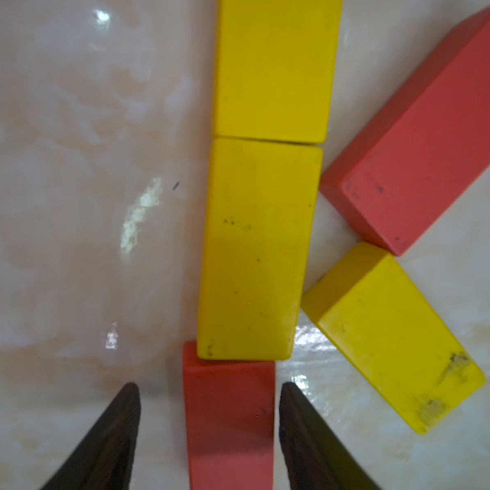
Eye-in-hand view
To aim directly at the red block @ x=482, y=85, the end effector must shift, in its own camera frame, up.
From the current fingertip position, the slanted yellow block @ x=275, y=36 is reached by moving 0.015 metres to the right, 0.099 metres up and 0.018 metres forward.
To bring the tool in line with the red block @ x=482, y=85, nudge it right.
Along the tool axis, the red block @ x=482, y=85 sits beyond the tool tip by 0.021 metres.
